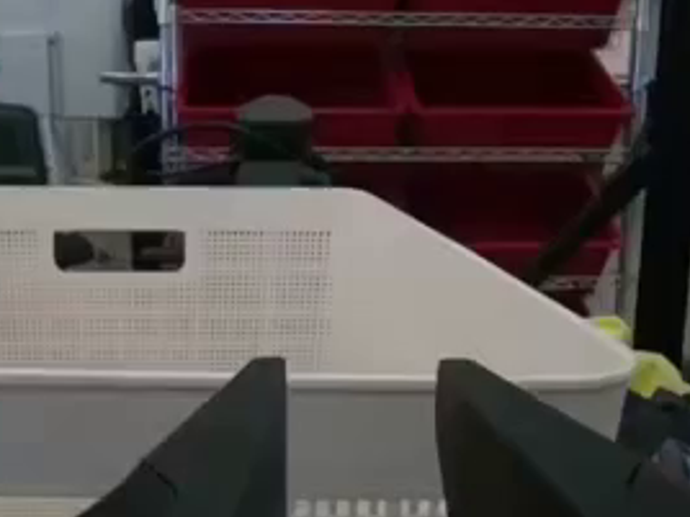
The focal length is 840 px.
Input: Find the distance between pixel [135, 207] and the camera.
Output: Pixel [135, 207] sits about 48.9 centimeters away.
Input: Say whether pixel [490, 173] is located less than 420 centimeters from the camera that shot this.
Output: yep
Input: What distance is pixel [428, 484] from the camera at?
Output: Around 16.0 centimeters.
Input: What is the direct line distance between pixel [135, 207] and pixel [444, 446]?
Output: I get 41.0 centimeters.
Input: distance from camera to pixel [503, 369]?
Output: 24.1 centimeters.
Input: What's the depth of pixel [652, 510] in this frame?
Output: It's about 6.8 centimeters away.
